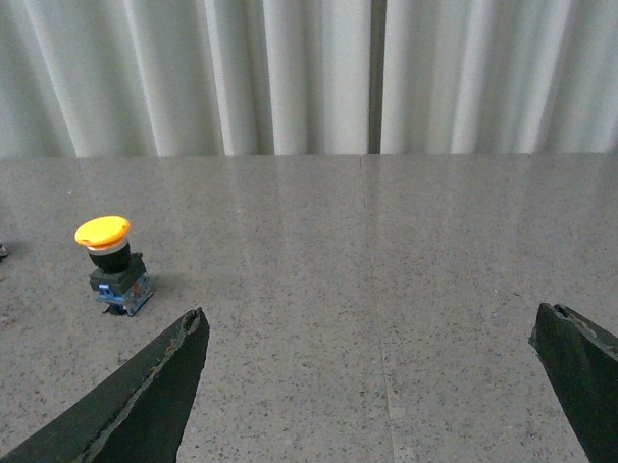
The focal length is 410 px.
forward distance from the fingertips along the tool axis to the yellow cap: 0.190 meters.
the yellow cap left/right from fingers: 0.180 meters to the left.
